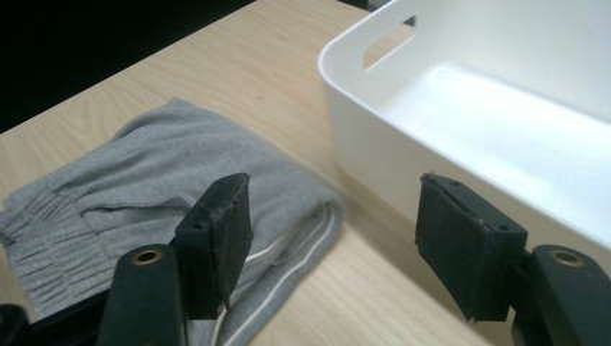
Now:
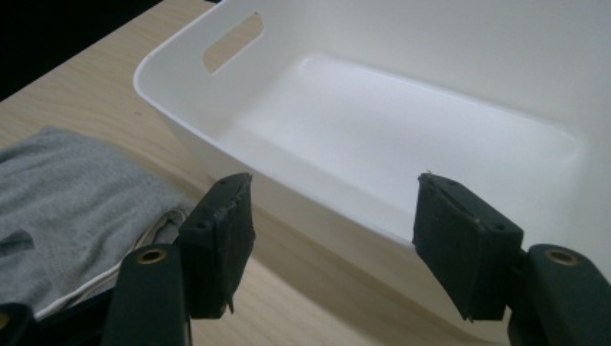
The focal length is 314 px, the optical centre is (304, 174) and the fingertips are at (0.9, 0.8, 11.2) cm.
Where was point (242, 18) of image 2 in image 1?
[403, 19]
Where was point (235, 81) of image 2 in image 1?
[377, 81]
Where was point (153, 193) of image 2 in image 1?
[304, 183]
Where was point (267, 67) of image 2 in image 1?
[405, 70]
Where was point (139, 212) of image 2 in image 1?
[291, 200]
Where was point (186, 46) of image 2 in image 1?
[355, 41]
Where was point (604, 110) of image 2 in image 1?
out of view
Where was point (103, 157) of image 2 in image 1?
[243, 137]
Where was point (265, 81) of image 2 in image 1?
[399, 84]
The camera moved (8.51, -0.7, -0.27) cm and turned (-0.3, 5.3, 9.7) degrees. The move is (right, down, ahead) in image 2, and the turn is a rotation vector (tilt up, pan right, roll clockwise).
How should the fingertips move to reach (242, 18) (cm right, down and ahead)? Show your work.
Match in image 1: (403, 19)
Lens distortion: small
With the camera's turn undone = (403, 19) rotated by (0.3, -5.3, -9.7) degrees = (345, 8)
Disparity in x = 345 − 242 = 103 px
Pixels from centre = 345 − 304 = 41 px
Depth = (focal length × move right − pixels from centre × move ahead) / disparity = (314 × 8.51 − 41 × (-0.27)) / 103 = (2672.14 − (-11.07)) / 103 = 2683.21 / 103 = 26.1 cm
Right of the camera = (x − centre x) × depth / focal length = (242 − 304) × 26.1 / 314 = -5.2 cm
Down from the camera = (y − centre y) × depth / focal length = (18 − 174) × 26.1 / 314 = -13.0 cm
From the fingertips = (right, down, depth) − fingertips = (-5.2, -13.0, 26.1) − (0.9, 0.8, 11.2) = (-6.1, -13.8, 14.9) cm
Between the fingers? no
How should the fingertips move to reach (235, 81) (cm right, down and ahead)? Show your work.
Match in image 1: (377, 81)
Lens distortion: small
With the camera's turn undone = (377, 81) rotated by (0.3, -5.3, -9.7) degrees = (331, 72)
Disparity in x = 331 − 235 = 96 px
Pixels from centre = 331 − 304 = 27 px
Depth = (focal length × move right − pixels from centre × move ahead) / disparity = (314 × 8.51 − 27 × (-0.27)) / 96 = (2672.14 − (-7.29)) / 96 = 2679.43 / 96 = 27.9 cm
Right of the camera = (x − centre x) × depth / focal length = (235 − 304) × 27.9 / 314 = -6.1 cm
Down from the camera = (y − centre y) × depth / focal length = (81 − 174) × 27.9 / 314 = -8.3 cm
From the fingertips = (right, down, depth) − fingertips = (-6.1, -8.3, 27.9) − (0.9, 0.8, 11.2) = (-7.0, -9.1, 16.7) cm
Between the fingers? no
